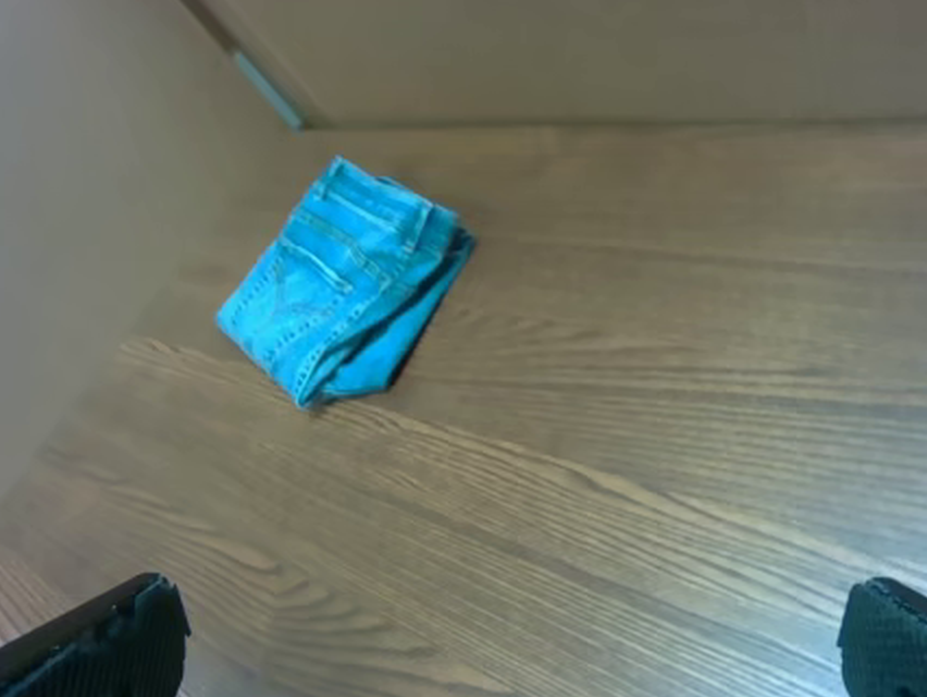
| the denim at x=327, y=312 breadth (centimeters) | 23 |
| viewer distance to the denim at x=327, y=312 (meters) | 0.71 |
